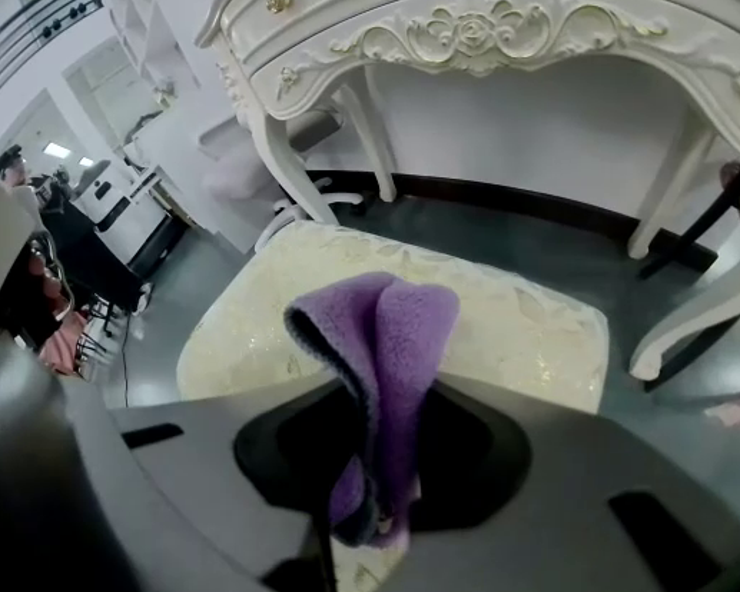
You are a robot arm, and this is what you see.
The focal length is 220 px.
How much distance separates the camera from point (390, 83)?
47.0 cm.

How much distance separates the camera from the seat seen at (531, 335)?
10.8 cm.

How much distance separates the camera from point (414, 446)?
9.1 cm.

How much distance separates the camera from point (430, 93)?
44.6 cm.

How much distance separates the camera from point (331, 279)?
17.3 cm.

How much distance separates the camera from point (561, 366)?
9.5 cm.

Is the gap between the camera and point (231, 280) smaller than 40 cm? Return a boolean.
False

